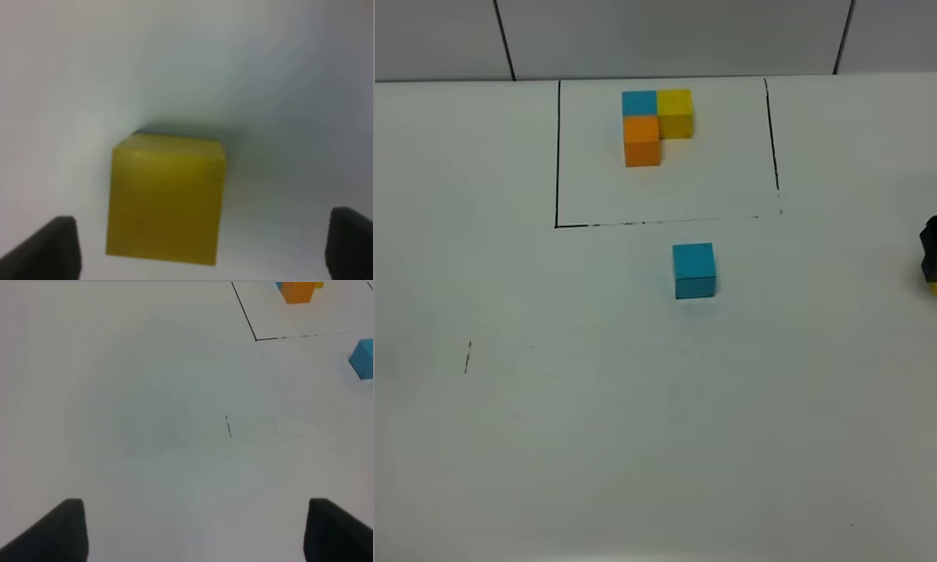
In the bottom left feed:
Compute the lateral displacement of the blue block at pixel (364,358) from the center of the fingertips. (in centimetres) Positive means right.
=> 23.4
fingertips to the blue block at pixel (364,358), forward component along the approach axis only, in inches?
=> 14.7
